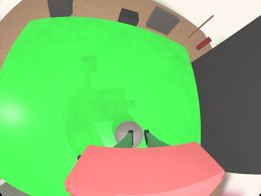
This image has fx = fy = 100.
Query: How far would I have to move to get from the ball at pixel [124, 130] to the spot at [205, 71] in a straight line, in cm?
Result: Roughly 61.6 cm.
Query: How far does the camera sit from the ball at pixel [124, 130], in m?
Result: Roughly 0.195 m.
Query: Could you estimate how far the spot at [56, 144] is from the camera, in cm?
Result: Roughly 18.6 cm.
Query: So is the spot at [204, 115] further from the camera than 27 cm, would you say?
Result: Yes.
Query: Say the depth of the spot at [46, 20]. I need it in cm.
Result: Roughly 23.6 cm.
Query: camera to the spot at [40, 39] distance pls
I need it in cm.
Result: Roughly 21.8 cm.
